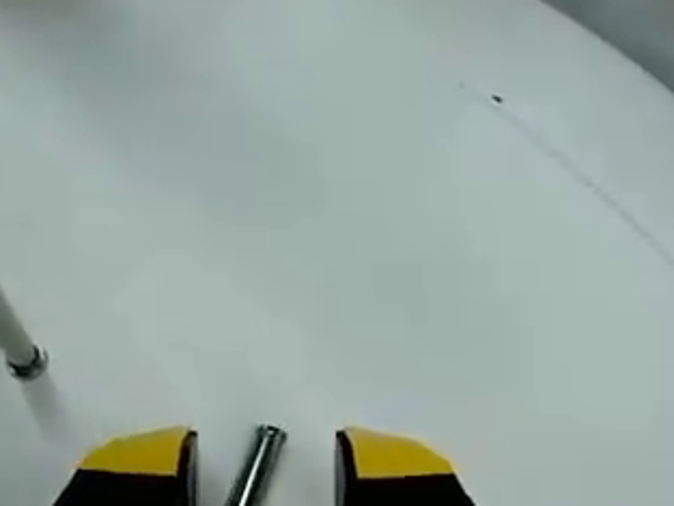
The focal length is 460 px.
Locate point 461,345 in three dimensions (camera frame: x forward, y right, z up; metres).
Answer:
(0.196, 0.057, -0.041)

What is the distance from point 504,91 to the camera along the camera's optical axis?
0.391 m

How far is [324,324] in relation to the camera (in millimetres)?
185

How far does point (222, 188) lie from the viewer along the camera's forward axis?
220 millimetres

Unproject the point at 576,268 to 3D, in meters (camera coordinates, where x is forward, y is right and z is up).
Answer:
(0.253, 0.148, -0.010)

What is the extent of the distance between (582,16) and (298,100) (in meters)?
0.902

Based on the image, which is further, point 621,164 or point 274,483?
point 621,164

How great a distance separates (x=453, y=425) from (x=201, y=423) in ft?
0.318

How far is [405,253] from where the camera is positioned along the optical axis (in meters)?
0.223

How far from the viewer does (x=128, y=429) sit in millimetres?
136

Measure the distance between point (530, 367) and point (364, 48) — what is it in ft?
0.970

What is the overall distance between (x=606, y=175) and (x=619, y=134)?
0.124 metres

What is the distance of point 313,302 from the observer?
190 millimetres

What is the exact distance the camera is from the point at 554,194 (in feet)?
0.974

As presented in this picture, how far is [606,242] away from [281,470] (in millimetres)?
261

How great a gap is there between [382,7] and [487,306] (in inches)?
15.43

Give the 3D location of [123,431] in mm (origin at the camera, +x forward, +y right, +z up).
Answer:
(135, -70, -62)

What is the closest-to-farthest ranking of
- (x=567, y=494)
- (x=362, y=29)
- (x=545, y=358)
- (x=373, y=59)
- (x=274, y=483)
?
1. (x=274, y=483)
2. (x=567, y=494)
3. (x=545, y=358)
4. (x=373, y=59)
5. (x=362, y=29)

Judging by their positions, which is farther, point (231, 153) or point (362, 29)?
point (362, 29)

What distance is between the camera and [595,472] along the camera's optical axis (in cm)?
16.9

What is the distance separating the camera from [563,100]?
42.8 centimetres

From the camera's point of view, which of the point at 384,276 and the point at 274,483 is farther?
the point at 384,276

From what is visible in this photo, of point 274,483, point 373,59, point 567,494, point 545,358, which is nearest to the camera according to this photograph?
point 274,483
